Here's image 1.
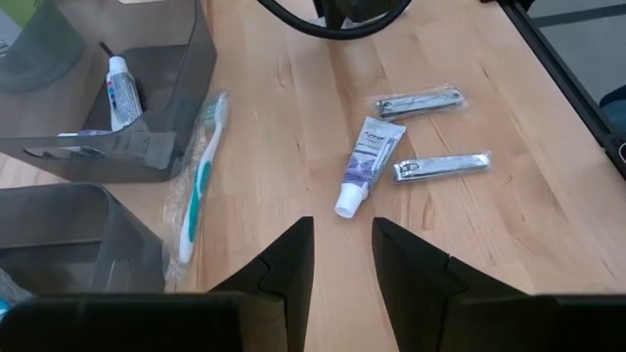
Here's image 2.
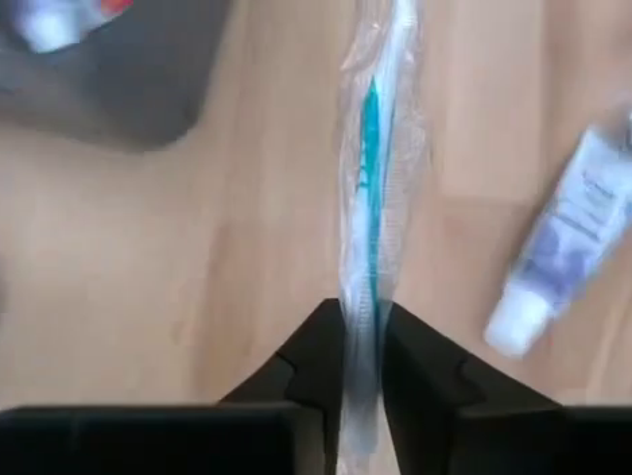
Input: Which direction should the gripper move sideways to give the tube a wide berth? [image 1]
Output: right
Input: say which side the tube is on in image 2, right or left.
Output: right
